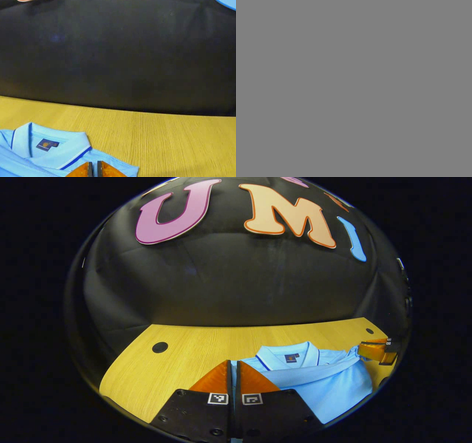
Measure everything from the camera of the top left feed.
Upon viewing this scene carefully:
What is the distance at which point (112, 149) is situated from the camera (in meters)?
0.267

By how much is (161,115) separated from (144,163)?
0.595 ft

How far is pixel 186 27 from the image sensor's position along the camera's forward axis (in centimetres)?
29.1

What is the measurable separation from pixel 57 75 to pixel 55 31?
13.2cm

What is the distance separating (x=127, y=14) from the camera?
28.9 cm

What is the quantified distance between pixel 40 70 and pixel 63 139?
219mm

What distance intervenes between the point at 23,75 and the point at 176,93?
1.405 ft

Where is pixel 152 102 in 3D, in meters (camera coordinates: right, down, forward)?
(0.093, 0.043, 0.389)

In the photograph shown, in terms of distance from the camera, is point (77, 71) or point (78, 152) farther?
point (77, 71)

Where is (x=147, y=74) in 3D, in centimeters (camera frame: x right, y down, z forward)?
(7.2, -3.9, 35.1)

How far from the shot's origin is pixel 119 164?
0.746 ft

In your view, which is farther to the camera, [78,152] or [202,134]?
[202,134]

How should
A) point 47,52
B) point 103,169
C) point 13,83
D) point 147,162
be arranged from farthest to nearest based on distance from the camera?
point 13,83, point 47,52, point 147,162, point 103,169

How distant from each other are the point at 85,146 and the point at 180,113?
0.931 feet

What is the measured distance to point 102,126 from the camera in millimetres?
338

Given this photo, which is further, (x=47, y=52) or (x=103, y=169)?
(x=47, y=52)

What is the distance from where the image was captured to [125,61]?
341 millimetres

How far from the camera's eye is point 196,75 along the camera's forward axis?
0.342m

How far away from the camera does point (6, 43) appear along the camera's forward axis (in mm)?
314

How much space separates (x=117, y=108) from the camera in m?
0.406

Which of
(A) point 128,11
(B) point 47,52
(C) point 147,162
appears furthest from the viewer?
(B) point 47,52

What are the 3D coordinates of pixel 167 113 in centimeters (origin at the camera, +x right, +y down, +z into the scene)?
(14.3, 7.9, 40.3)

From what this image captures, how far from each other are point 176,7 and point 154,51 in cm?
13.5
